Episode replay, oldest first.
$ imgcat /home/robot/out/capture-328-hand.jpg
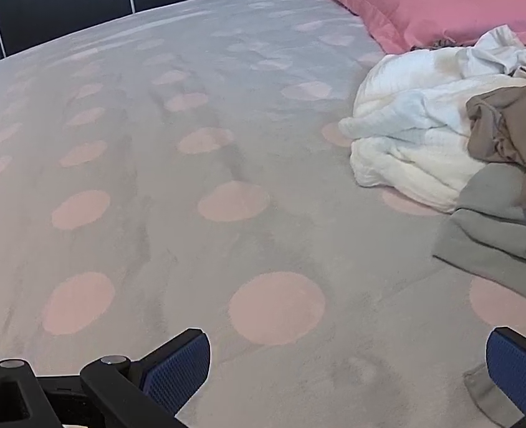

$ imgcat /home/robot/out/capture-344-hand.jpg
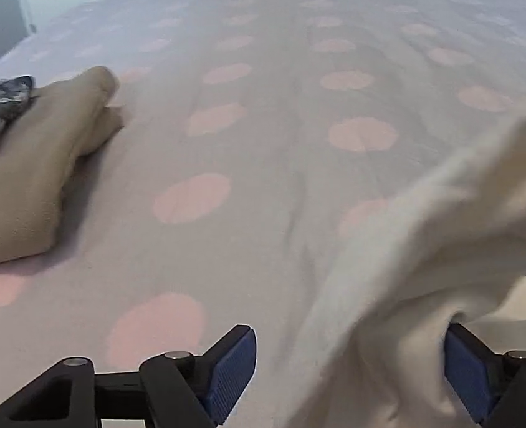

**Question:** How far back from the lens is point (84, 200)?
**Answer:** 451 millimeters.

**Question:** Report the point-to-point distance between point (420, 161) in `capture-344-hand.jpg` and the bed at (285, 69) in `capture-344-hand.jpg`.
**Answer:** My estimate is 301 millimeters.

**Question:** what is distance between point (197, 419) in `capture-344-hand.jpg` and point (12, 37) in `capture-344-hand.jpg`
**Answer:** It comes to 2765 millimeters.

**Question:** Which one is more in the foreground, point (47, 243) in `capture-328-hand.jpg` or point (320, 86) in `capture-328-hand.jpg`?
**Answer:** The nearer one is point (47, 243) in `capture-328-hand.jpg`.

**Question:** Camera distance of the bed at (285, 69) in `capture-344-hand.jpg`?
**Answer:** About 652 millimeters from the camera.

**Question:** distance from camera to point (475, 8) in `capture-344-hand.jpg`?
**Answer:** Its depth is about 854 millimeters.

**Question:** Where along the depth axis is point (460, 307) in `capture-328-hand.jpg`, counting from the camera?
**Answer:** Point (460, 307) in `capture-328-hand.jpg` sits about 316 millimeters away.

